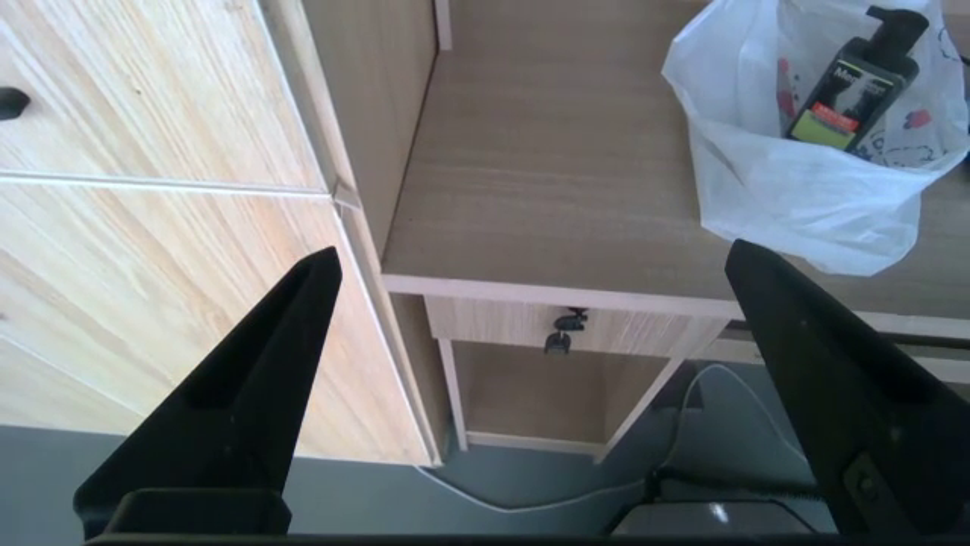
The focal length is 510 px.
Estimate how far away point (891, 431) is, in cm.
7.6
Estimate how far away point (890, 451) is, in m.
0.077
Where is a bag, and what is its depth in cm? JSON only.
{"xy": [816, 202], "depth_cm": 36.9}
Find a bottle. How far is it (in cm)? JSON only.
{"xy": [873, 69], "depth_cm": 41.5}
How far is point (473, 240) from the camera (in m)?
0.435
